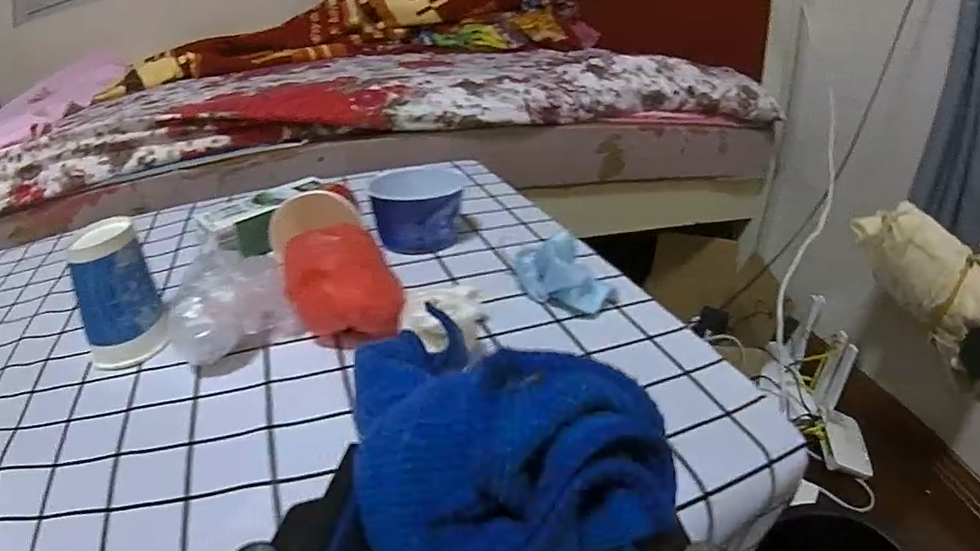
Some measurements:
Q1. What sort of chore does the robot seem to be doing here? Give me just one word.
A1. Tidying

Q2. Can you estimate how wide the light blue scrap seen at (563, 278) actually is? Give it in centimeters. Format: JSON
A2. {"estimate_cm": 6}

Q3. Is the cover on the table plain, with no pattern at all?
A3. No, it has a pattern of dark crossing lines.

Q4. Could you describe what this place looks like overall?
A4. A table with a white checked cover holds cups, crumpled plastic and a few scraps, with a bundle of blue fabric at the front. Behind it is a bed with floral bedding, and some white electronics with cables sit on the floor to the right.

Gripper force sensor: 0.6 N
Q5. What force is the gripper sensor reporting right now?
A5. The gripper force sensor reads 0.6 N.

